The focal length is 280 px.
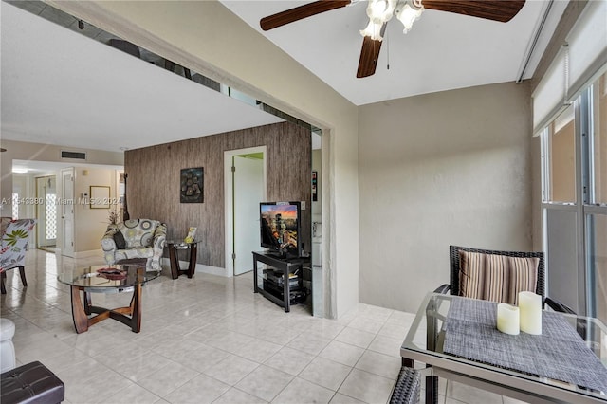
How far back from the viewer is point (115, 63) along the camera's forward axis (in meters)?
2.46

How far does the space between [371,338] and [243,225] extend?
3124mm

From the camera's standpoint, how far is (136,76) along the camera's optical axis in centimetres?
272

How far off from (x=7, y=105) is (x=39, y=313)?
255 cm

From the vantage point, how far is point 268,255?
12.5 feet

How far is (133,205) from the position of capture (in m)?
6.47

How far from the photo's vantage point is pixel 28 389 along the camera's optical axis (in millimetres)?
1409

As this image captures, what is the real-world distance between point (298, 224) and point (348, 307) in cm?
117

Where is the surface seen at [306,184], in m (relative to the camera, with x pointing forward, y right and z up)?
(4.04, 0.05, 0.25)

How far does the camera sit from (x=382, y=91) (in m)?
3.15

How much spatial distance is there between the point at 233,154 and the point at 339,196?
2.42m

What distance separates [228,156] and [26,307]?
3307 mm

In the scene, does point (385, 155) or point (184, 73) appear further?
point (385, 155)

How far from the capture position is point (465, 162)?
304 cm

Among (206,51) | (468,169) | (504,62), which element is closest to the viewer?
(206,51)

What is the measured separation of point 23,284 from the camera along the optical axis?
4.43m

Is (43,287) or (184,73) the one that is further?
(43,287)

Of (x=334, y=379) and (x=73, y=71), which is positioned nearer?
(x=334, y=379)

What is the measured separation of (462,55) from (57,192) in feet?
29.1

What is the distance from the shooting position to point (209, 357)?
2398mm

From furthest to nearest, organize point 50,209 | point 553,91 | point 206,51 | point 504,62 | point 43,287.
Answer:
1. point 50,209
2. point 43,287
3. point 504,62
4. point 553,91
5. point 206,51

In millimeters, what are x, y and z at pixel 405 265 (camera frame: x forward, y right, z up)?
(3326, 1196, -740)

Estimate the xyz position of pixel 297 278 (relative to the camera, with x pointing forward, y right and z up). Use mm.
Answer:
(3707, -81, -998)
